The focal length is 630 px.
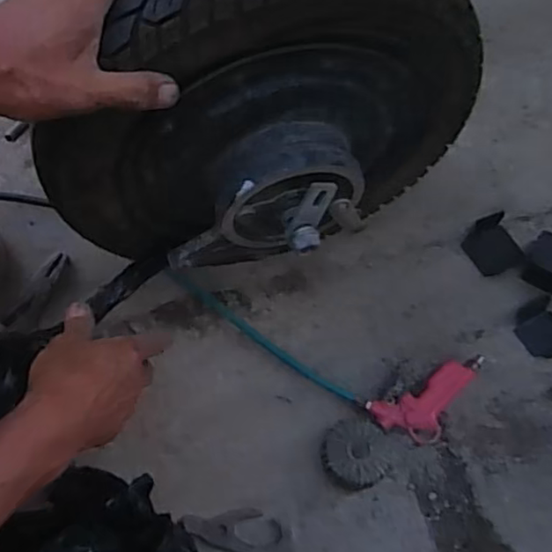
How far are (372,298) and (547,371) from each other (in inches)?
8.85

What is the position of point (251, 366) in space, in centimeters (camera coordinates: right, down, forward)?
(-2.9, 10.7, 74.3)

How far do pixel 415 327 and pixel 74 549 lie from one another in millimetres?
451

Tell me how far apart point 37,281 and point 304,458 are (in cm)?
37.6

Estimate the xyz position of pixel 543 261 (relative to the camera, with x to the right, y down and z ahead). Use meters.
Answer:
(0.351, -0.020, 0.817)

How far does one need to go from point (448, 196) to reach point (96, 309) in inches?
20.28

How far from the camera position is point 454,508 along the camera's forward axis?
679 millimetres

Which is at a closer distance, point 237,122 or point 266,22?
point 266,22

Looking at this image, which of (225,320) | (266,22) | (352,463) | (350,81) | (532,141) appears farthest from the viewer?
(532,141)

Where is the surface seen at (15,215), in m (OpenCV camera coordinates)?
(-0.332, -0.078, 0.808)

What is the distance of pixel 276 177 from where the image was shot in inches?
18.94

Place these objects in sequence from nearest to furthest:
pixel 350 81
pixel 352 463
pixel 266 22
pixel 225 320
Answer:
1. pixel 266 22
2. pixel 350 81
3. pixel 352 463
4. pixel 225 320

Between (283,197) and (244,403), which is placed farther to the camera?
(244,403)

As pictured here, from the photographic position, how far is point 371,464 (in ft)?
2.174

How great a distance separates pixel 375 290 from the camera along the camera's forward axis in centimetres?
79.8

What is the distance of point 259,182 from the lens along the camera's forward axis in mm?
483

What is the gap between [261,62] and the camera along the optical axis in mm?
437

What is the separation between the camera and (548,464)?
0.698 m

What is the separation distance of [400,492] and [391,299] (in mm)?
234

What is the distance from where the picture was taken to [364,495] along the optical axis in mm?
682

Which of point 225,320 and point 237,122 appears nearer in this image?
point 237,122

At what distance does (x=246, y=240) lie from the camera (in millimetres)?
565

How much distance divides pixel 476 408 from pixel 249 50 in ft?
1.649
